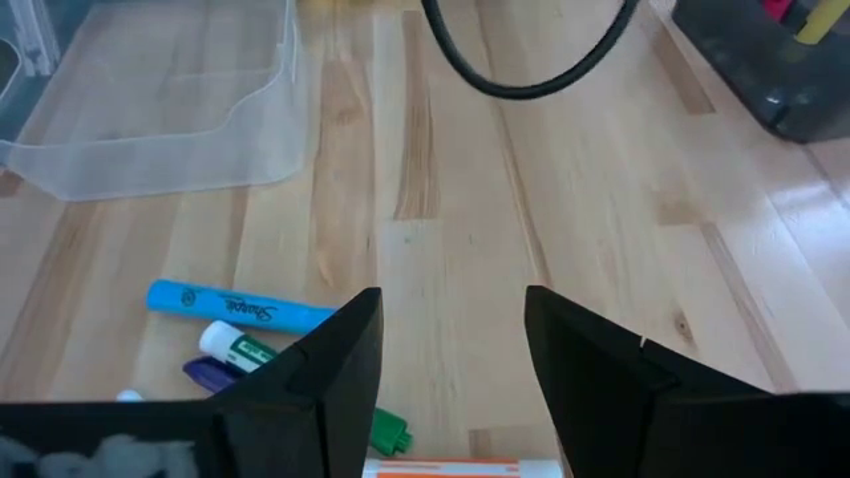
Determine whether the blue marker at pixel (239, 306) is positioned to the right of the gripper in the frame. No
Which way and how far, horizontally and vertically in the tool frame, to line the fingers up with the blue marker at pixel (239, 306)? Left by 11.1 cm and down by 6.3 cm
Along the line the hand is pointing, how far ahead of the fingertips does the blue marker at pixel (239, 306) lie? 11.1 cm
